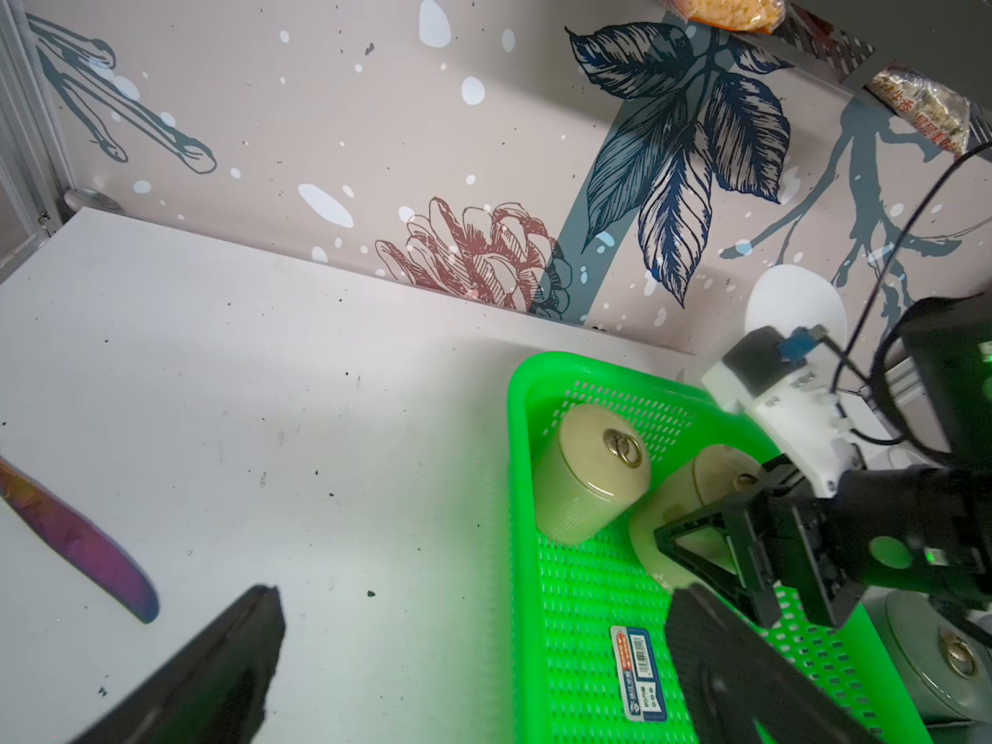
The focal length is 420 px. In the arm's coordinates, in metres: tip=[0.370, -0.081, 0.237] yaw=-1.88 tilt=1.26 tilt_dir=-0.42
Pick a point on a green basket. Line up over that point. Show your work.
Green basket: at (586, 587)
Spot straight below the gripper: (357, 721)
Gap right in the image ≈ 0.162 m
Gap up in the image ≈ 0.081 m
Image right, in the arm's axes = (cos(yaw), sin(yaw)) = (cos(-1.88), sin(-1.88)) = (-0.304, -0.953)
Image up, in the arm's axes = (-sin(yaw), cos(yaw)) = (0.953, -0.304)
Move = gap right × image right + gap up × image up = 0.162 × (-0.304, -0.953) + 0.081 × (0.953, -0.304) = (0.028, -0.179) m
New position = tip + move = (0.370, -0.081) + (0.028, -0.179) = (0.398, -0.260) m
Length of the move = √(0.028² + (-0.179)²) = 0.181 m
Lined up before moving (within 0.02 m)? 0.181 ≥ 0.02, so no
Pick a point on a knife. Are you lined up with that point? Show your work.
Knife: at (69, 533)
Spot straight below the gripper: (357, 721)
Gap right in the image ≈ -0.192 m
Gap up in the image ≈ 0.081 m
Image right, in the arm's axes = (cos(yaw), sin(yaw)) = (cos(-1.88), sin(-1.88)) = (-0.304, -0.953)
Image up, in the arm's axes = (-sin(yaw), cos(yaw)) = (0.953, -0.304)
Move = gap right × image right + gap up × image up = -0.192 × (-0.304, -0.953) + 0.081 × (0.953, -0.304) = (0.136, 0.158) m
New position = tip + move = (0.370, -0.081) + (0.136, 0.158) = (0.506, 0.077) m
Length of the move = √(0.136² + 0.158²) = 0.208 m
Lined up (within 0.02 m)? 0.208 ≥ 0.02, so no
